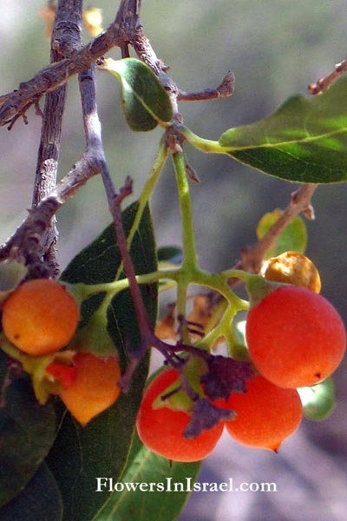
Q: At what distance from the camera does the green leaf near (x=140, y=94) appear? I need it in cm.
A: 13.4
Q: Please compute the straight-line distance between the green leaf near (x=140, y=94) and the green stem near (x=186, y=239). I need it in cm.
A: 1.9
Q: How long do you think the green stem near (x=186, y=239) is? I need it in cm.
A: 2.4
